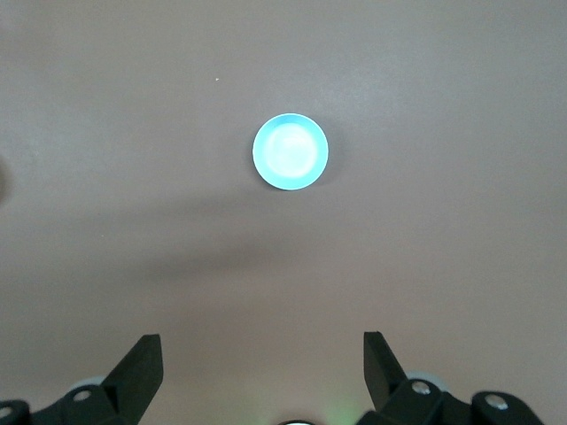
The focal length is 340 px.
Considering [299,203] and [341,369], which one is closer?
[299,203]

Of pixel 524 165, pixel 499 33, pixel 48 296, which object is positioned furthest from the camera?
pixel 48 296

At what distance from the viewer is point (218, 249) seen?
62.5 centimetres

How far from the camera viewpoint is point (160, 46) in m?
0.560

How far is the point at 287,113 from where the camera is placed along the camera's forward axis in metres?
0.579

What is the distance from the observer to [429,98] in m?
0.568

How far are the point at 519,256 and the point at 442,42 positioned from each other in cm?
40.0

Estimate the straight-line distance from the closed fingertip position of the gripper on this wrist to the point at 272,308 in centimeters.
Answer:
49.5

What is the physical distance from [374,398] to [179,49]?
58.8 cm

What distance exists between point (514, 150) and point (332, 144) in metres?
0.311

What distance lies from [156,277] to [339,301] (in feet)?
1.131

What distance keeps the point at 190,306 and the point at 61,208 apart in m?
0.293

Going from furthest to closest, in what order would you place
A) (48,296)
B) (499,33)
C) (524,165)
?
(48,296), (524,165), (499,33)

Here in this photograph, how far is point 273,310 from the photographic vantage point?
0.644 metres

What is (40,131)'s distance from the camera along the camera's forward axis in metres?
0.590

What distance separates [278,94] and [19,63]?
17.18 inches

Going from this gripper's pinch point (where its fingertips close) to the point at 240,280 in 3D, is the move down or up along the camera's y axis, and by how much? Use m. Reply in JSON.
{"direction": "down", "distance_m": 0.063}

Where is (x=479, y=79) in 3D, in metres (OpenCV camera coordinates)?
(0.320, -0.222, 0.560)

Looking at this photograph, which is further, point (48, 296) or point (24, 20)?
point (48, 296)

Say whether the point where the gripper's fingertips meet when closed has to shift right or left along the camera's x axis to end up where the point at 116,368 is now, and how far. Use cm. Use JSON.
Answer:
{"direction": "left", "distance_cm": 4.9}

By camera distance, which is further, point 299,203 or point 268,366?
point 268,366

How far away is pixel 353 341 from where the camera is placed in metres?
0.653

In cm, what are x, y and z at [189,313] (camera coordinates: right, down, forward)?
(-18.3, 19.0, 64.9)

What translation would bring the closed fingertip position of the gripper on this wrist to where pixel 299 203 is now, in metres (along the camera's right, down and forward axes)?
(0.036, -0.079, 0.443)

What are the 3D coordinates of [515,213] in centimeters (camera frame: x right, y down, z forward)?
(40.6, 0.0, 60.1)

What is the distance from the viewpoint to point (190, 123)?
583 mm

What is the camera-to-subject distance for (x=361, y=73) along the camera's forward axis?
56.2 centimetres
